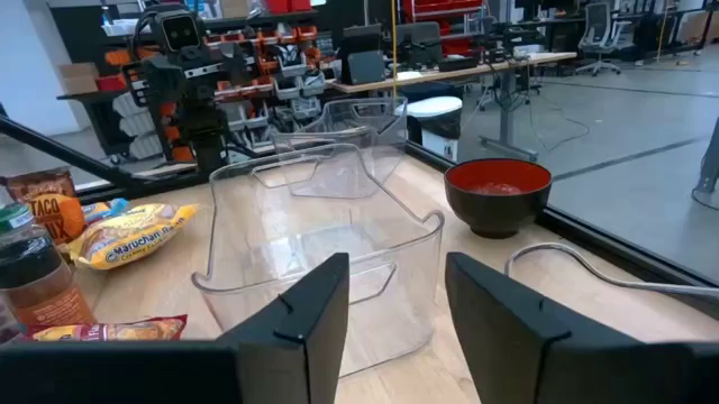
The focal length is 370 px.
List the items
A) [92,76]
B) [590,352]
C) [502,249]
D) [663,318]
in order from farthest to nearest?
[92,76]
[502,249]
[663,318]
[590,352]

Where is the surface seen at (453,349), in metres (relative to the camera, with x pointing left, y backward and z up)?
(-0.070, -0.277, -0.112)

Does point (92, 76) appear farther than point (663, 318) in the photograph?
Yes

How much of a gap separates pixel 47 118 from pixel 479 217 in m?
5.10

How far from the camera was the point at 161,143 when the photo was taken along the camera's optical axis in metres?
2.42

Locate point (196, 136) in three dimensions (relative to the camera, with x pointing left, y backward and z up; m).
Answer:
(0.306, -0.669, 0.124)

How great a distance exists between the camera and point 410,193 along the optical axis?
21.82 inches

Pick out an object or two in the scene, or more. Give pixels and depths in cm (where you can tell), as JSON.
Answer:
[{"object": "bin", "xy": [382, 310], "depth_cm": 28.8}, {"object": "bowl", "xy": [498, 193]}]

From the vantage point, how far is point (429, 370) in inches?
10.32

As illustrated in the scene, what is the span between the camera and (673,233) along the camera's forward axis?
171.3 cm

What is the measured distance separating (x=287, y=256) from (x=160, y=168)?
0.49 metres

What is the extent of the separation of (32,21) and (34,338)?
5.00 meters

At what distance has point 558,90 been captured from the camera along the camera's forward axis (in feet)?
15.44

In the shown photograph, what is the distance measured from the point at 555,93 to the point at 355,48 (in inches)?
135.02

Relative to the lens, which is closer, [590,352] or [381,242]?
[590,352]

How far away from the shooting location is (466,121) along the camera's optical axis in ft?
12.16

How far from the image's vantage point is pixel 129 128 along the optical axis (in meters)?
2.39

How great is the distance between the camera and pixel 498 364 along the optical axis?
0.241 ft
